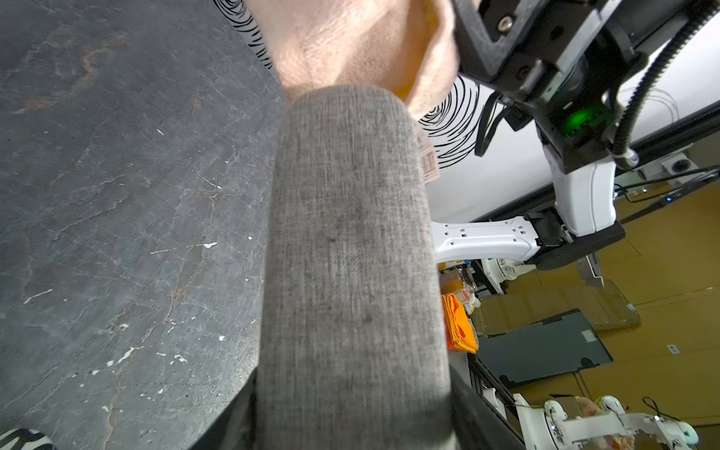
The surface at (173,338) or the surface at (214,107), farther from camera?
the surface at (214,107)
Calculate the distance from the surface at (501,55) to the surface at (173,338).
343 millimetres
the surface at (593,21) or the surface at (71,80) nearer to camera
the surface at (593,21)
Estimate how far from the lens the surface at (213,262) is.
302 millimetres
